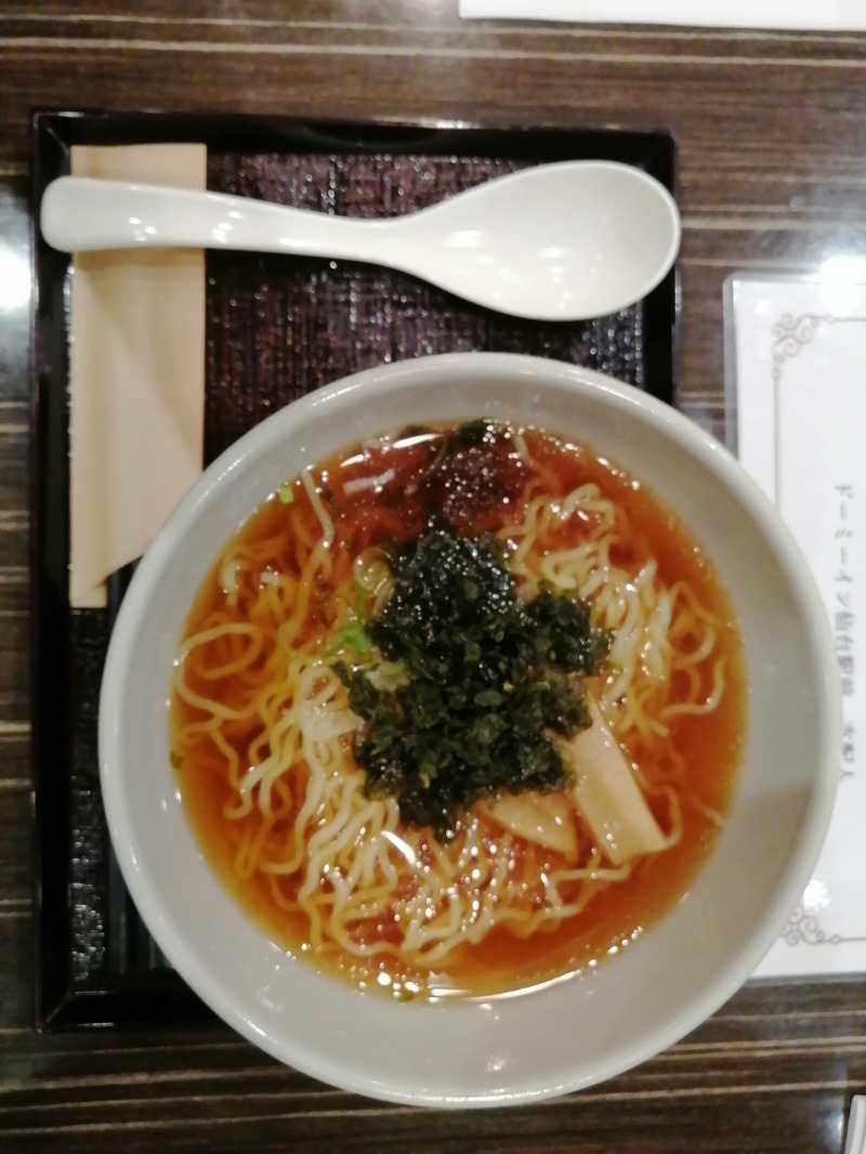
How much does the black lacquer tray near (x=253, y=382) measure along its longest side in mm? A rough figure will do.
Maybe 273 mm.
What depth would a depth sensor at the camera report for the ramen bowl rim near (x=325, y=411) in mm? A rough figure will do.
Roughly 291 mm from the viewpoint.
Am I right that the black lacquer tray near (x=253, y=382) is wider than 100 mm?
yes
